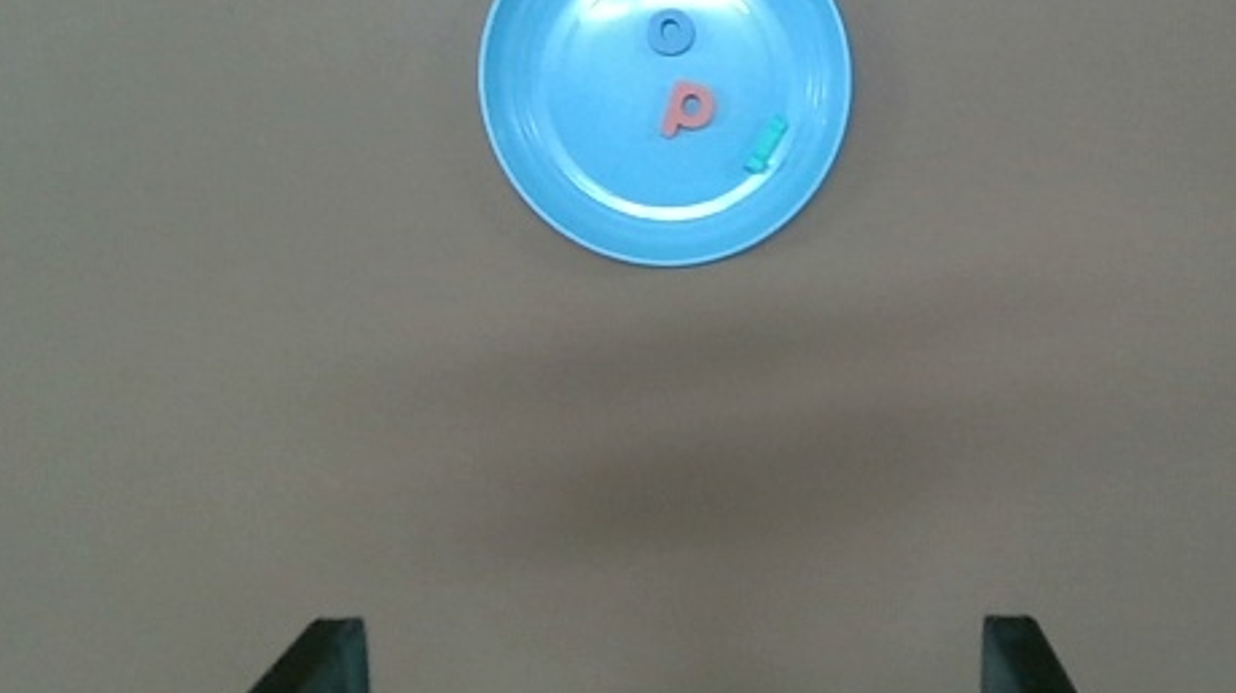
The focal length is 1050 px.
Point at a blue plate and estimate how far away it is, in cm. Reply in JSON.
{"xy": [662, 52], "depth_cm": 57.2}
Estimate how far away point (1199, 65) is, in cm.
58.9
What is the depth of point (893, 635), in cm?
64.0
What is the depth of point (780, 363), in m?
0.61
